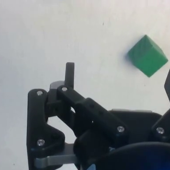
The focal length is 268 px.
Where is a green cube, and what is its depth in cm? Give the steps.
Position in the image: (148, 56)
Edges: (135, 44), (159, 69)
Size in pixels = sqrt((159 - 135)**2 + (69 - 44)**2) = 35 px
True size ~ 7.0 cm
Depth = focal length * true size / size in pixels = 268 * 7.0 / 35 = 53.6 cm
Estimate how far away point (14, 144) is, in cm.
69.4
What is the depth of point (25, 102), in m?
0.611
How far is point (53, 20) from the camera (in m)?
0.494
